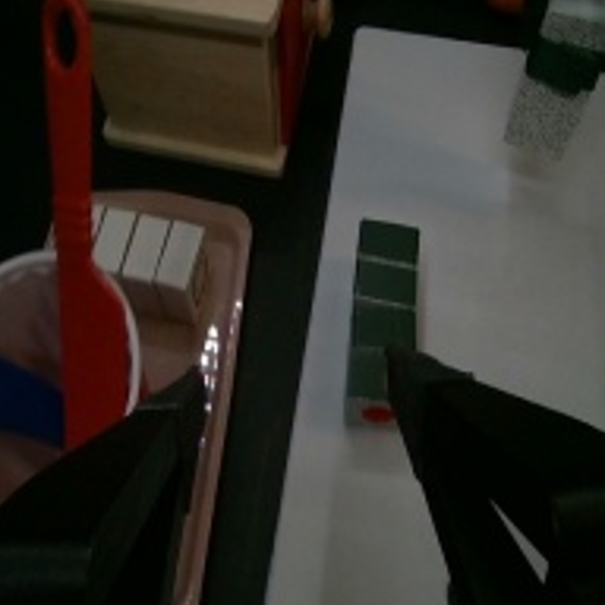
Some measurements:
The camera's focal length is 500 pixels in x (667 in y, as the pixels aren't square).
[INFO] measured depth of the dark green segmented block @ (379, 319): 28.6 cm.
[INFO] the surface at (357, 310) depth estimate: 28.8 cm.
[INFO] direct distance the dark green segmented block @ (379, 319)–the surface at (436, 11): 26.7 cm.
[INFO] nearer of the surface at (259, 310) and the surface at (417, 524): The surface at (417, 524).
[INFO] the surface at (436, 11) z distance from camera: 44.1 cm.
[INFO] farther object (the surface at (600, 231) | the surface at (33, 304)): The surface at (600, 231).
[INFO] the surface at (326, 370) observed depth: 31.8 cm.
